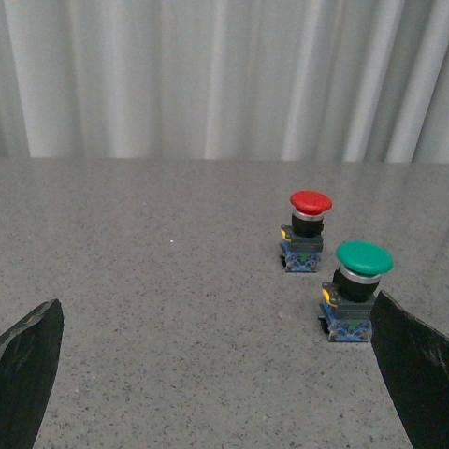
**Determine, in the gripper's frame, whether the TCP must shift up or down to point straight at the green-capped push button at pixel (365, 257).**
down

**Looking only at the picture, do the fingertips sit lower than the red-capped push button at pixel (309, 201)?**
yes

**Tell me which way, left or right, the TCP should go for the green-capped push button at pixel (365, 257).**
right

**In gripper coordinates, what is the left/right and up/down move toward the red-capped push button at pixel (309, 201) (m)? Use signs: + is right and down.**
(+0.112, +0.078)

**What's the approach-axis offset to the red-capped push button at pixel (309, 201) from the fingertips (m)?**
0.229

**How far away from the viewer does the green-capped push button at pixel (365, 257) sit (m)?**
0.260

